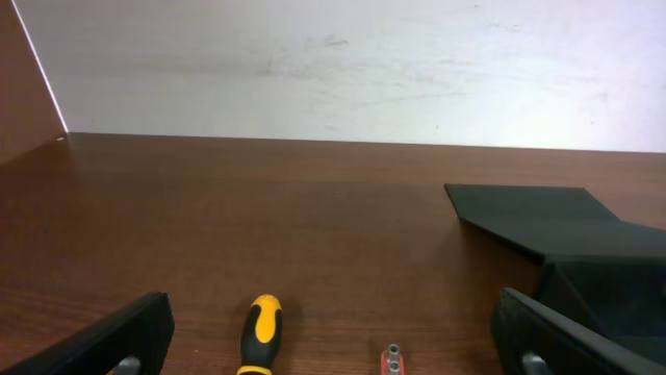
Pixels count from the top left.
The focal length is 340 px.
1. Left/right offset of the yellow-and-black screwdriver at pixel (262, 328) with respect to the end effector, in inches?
Just about 2.1 in left.
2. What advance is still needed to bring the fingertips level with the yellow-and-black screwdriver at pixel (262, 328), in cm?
It's 10.7 cm.
